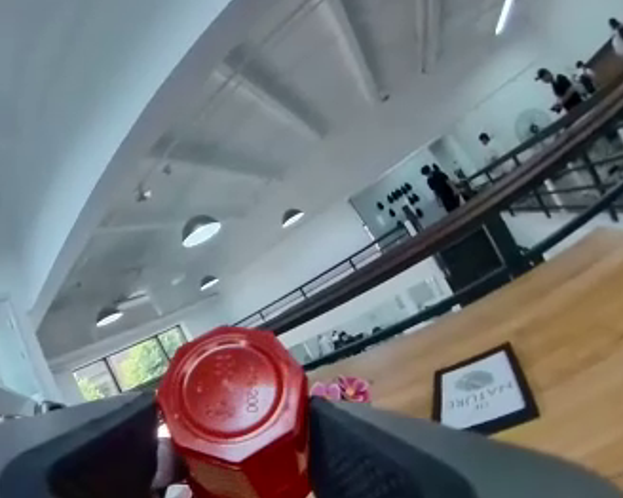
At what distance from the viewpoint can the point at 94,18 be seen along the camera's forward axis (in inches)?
48.94

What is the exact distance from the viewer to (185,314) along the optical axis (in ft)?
18.37

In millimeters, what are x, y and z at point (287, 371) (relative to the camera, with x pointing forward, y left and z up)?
(96, 7, -43)

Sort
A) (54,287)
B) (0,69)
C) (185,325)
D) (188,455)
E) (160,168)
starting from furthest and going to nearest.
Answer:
(185,325)
(160,168)
(54,287)
(0,69)
(188,455)

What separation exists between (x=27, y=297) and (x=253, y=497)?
3.28 metres

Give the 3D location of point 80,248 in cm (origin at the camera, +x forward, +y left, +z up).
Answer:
(169.4, 170.2, 1.9)

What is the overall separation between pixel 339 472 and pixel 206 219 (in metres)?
3.31

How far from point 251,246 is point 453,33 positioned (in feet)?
18.65

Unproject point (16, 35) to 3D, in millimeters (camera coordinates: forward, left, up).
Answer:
(1017, 1866, 1543)

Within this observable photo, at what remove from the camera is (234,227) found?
228.14 inches

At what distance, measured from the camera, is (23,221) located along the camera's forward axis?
183.0 centimetres

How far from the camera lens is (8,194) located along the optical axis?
6.341 feet

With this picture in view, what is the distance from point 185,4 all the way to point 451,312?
5.294ft

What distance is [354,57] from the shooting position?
13.124ft

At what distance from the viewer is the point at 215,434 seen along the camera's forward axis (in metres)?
0.08

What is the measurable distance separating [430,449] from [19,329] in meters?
3.24

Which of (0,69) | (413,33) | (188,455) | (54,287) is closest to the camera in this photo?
(188,455)

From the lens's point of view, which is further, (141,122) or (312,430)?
(141,122)

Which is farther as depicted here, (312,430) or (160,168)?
(160,168)

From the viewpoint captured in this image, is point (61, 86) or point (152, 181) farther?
point (152, 181)

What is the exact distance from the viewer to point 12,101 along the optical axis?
53.37 inches

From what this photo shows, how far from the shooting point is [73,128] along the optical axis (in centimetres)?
139.2

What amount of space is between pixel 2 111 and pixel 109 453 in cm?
296.8
